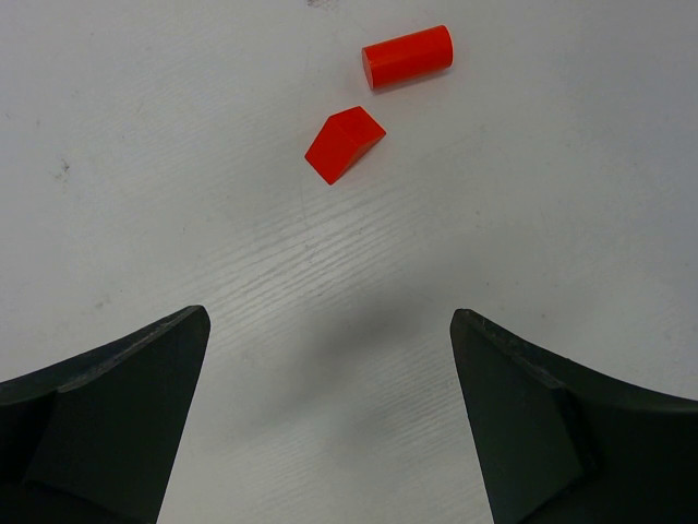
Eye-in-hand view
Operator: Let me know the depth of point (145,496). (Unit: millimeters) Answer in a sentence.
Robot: The estimated depth of point (145,496) from the camera is 105 millimeters.
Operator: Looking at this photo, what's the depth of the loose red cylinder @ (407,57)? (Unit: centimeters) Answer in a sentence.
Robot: Looking through the camera, the loose red cylinder @ (407,57) is about 24.5 centimeters away.
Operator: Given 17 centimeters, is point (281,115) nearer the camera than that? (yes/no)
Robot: No.
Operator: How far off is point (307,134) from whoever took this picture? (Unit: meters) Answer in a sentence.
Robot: Point (307,134) sits 0.265 meters from the camera.
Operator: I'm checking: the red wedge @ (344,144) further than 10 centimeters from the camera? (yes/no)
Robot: Yes.
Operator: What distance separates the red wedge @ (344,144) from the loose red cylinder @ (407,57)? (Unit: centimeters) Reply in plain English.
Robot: Straight-line distance, the red wedge @ (344,144) to the loose red cylinder @ (407,57): 6.3 centimeters.
